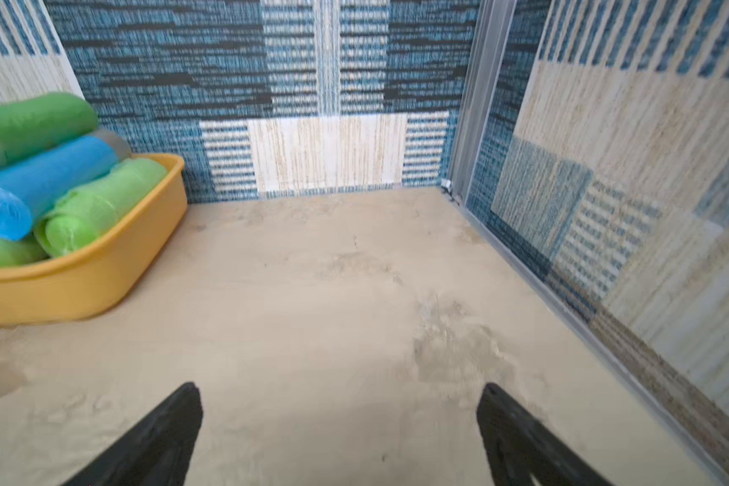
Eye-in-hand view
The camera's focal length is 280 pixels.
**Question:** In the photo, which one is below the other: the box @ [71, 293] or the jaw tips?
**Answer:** the jaw tips

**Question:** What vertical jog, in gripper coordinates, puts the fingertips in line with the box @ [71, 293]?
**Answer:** down 50 mm

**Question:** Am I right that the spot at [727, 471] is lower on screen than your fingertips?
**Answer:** yes

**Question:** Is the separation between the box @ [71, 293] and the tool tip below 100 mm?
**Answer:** no

